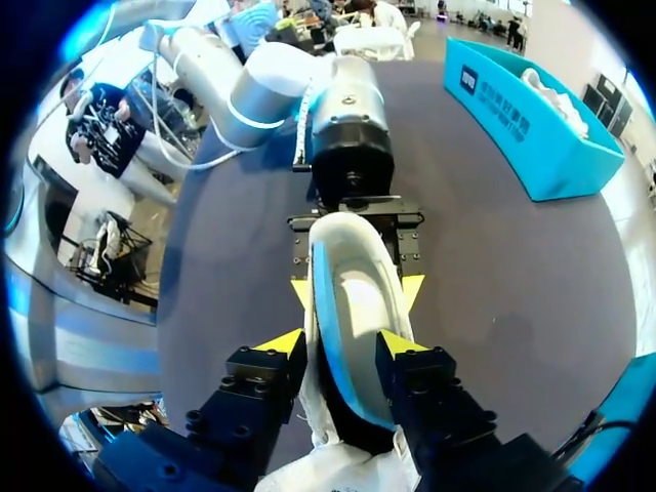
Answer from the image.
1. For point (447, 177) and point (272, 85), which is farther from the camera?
Point (447, 177)
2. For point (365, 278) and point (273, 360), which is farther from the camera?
Point (365, 278)
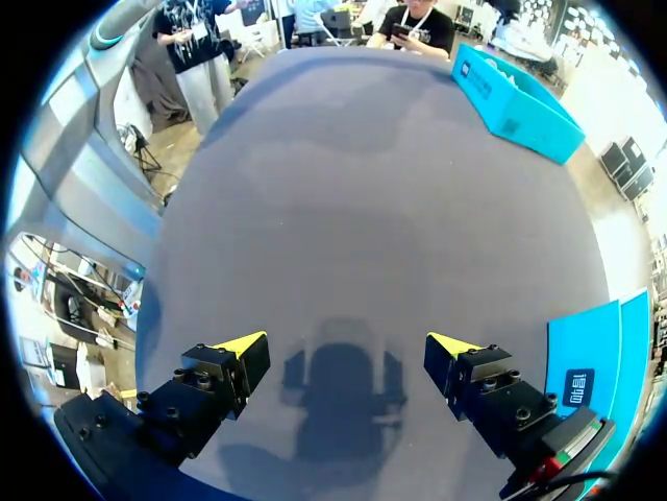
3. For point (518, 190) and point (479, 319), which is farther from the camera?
Point (518, 190)
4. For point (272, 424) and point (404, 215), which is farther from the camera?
Point (404, 215)
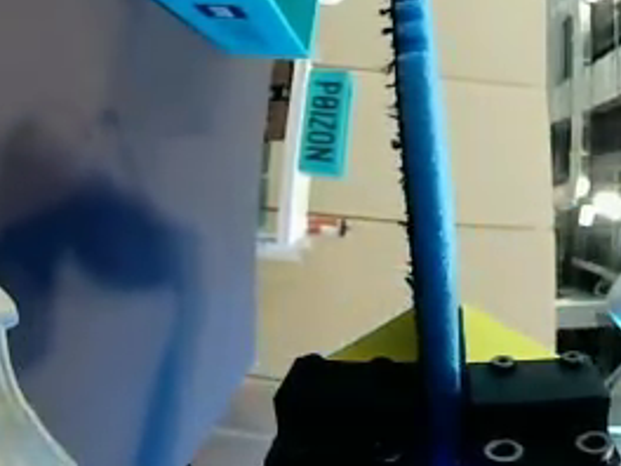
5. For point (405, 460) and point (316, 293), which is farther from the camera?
Point (316, 293)
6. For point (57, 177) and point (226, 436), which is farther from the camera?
Point (226, 436)
